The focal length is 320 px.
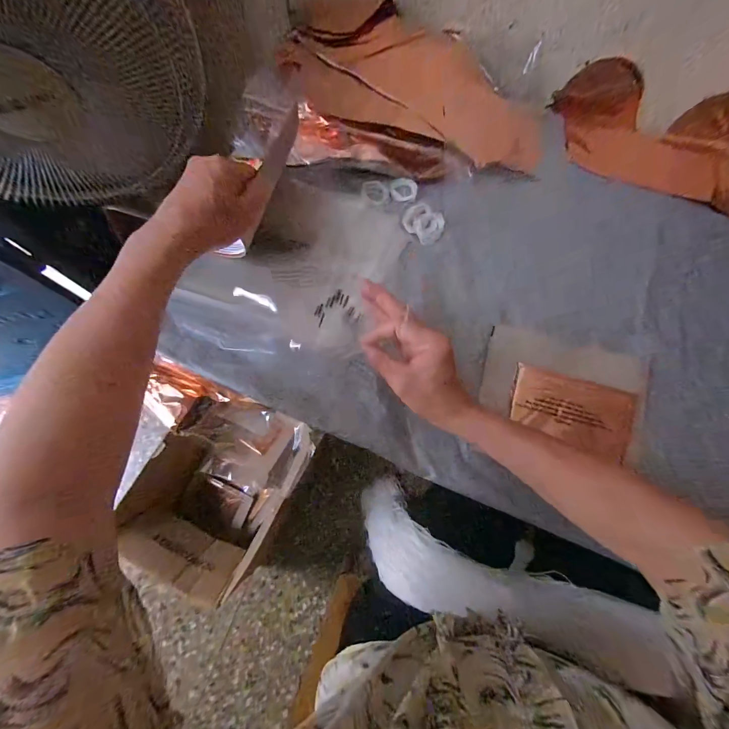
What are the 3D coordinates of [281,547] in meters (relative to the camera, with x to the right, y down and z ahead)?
(-0.254, 0.559, 0.976)

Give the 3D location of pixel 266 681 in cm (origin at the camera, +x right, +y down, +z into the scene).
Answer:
(-27.6, 89.8, 90.3)

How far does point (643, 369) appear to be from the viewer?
388 mm

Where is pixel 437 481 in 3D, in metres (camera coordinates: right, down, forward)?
(0.084, 0.134, 0.365)

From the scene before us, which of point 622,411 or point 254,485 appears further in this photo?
point 254,485

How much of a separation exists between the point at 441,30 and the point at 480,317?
454mm

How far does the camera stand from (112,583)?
0.194 m

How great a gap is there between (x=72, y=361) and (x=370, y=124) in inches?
18.11

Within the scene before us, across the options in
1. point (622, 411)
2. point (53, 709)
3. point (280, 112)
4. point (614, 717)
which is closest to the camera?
point (53, 709)

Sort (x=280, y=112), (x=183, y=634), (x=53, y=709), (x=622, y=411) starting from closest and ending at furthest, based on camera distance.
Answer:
1. (x=53, y=709)
2. (x=622, y=411)
3. (x=280, y=112)
4. (x=183, y=634)

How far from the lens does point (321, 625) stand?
0.933 metres

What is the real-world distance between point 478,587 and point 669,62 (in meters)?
0.773

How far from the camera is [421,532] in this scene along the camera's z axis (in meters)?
0.453

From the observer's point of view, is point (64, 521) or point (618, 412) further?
point (618, 412)

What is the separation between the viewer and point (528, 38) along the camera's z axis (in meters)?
0.466

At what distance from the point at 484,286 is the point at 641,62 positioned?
411mm

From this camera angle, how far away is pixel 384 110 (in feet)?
1.479

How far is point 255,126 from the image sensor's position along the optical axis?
18.98 inches

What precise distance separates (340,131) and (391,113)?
0.077 m

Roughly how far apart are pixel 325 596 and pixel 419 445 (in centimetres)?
85.8

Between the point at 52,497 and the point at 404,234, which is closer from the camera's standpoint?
the point at 52,497

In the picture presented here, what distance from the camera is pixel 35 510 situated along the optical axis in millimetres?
185

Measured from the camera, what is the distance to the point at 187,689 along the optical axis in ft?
2.919
